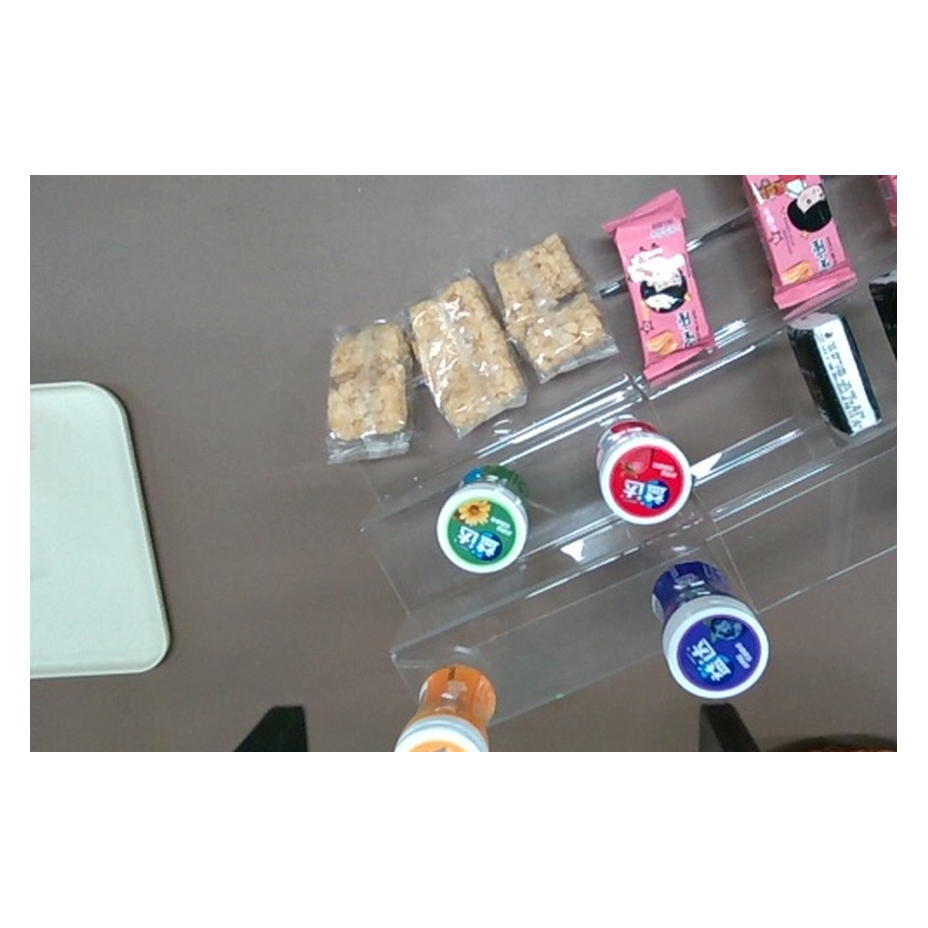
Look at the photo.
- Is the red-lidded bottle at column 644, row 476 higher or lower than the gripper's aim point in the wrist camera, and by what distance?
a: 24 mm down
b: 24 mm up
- b
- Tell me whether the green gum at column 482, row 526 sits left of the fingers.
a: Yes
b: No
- a
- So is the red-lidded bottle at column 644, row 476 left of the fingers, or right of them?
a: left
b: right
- b
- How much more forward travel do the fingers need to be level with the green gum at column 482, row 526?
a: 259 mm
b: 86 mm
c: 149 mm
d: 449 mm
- a
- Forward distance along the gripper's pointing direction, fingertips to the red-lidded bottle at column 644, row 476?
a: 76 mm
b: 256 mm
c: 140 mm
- b
